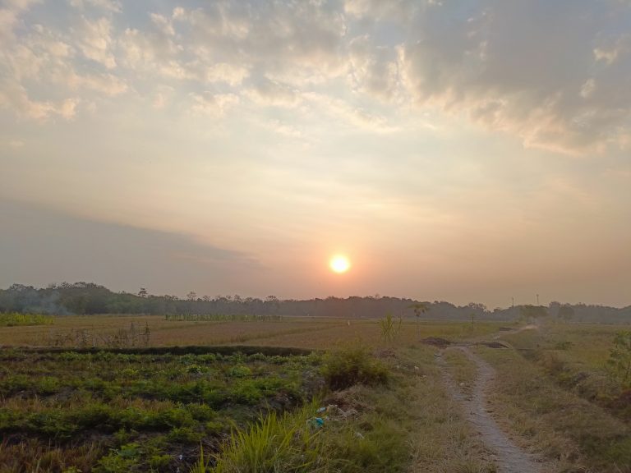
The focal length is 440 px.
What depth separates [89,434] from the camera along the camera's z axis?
8.05 metres

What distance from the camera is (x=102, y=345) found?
3553cm

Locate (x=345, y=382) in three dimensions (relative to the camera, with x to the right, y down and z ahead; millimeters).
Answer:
(1050, 5105, 15391)

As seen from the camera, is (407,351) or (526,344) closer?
(407,351)

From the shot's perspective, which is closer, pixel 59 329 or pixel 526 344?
pixel 526 344

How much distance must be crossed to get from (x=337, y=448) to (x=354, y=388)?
7283mm

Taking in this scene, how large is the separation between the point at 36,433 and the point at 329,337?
42302 millimetres

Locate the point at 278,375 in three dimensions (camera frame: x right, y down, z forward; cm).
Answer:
(-148, 552, 1742)

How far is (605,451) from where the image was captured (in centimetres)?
882

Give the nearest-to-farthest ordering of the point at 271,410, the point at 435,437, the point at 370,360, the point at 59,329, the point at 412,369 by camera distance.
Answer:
the point at 435,437 < the point at 271,410 < the point at 370,360 < the point at 412,369 < the point at 59,329

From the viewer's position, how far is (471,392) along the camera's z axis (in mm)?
16469

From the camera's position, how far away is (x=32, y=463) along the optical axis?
6.39 m

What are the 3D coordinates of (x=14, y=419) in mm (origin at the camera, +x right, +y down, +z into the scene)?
(-5677, 3447, 8289)

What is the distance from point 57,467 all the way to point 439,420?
28.4 ft

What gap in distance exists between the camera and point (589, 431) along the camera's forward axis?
986 centimetres

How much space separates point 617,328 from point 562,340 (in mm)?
47803

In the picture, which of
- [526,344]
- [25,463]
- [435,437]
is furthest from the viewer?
[526,344]

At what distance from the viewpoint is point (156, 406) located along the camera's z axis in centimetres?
1027

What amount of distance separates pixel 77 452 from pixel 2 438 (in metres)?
1.77

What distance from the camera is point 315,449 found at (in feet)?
19.9

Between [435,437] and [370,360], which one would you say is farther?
[370,360]

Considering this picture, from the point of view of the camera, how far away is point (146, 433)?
27.1ft

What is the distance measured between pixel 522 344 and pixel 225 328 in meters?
37.4
